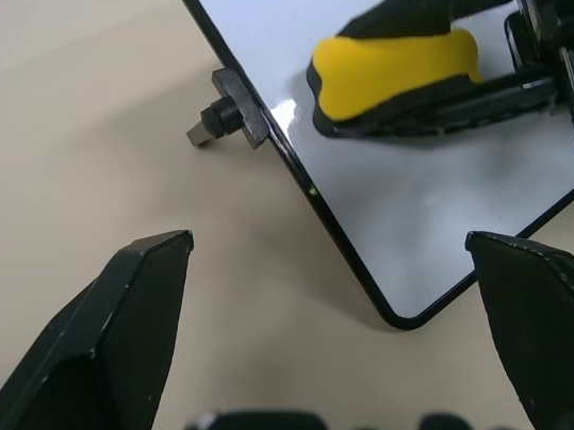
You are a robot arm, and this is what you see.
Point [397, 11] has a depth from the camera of 146 mm.
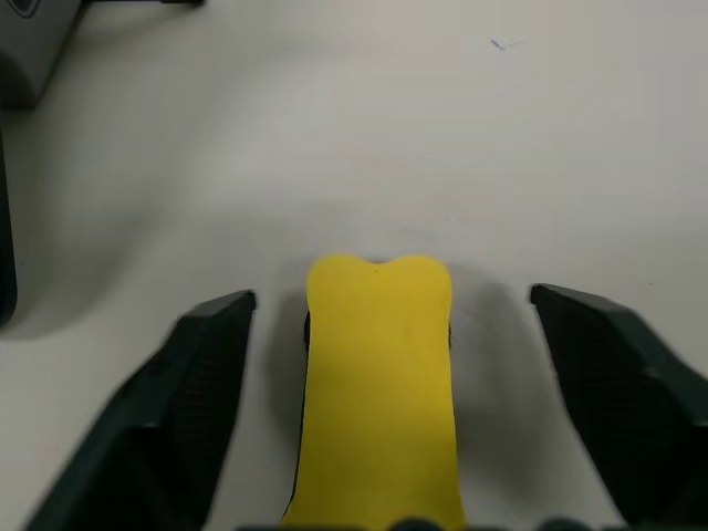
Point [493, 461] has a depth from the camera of 94 mm.
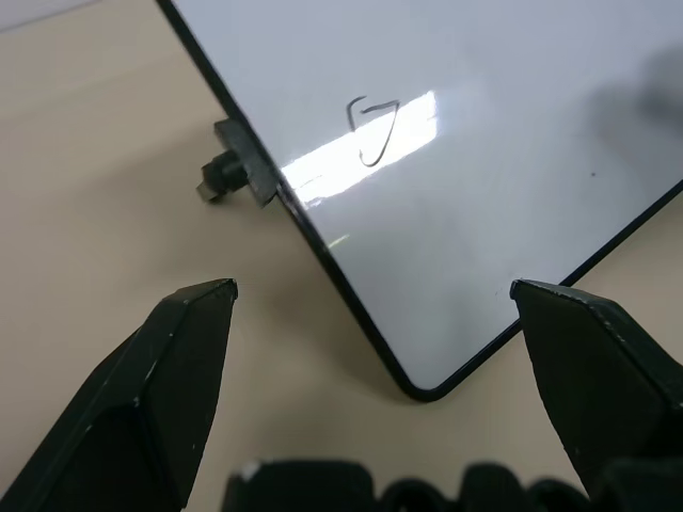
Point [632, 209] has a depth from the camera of 191 mm.
